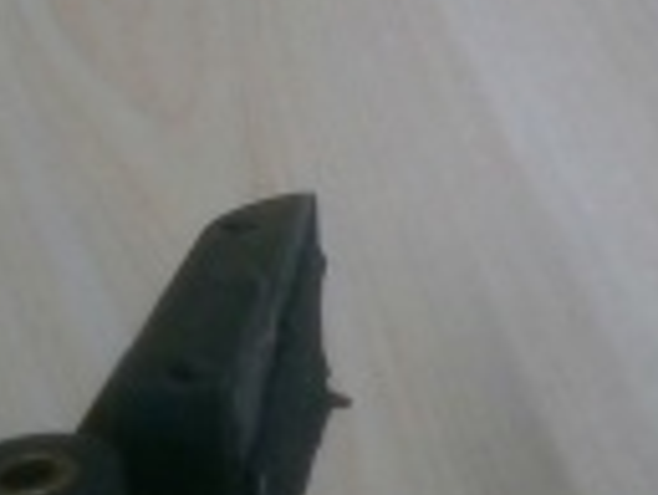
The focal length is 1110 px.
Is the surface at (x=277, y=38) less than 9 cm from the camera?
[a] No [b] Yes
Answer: a
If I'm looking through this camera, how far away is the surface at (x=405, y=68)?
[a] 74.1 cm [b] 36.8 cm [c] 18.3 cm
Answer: c
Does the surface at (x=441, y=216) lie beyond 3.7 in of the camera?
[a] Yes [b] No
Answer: a
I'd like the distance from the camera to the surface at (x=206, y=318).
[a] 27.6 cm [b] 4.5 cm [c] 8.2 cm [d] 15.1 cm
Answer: c
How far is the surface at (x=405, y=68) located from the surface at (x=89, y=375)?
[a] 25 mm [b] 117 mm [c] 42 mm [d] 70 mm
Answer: d
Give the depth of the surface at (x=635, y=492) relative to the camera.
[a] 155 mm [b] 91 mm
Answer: a
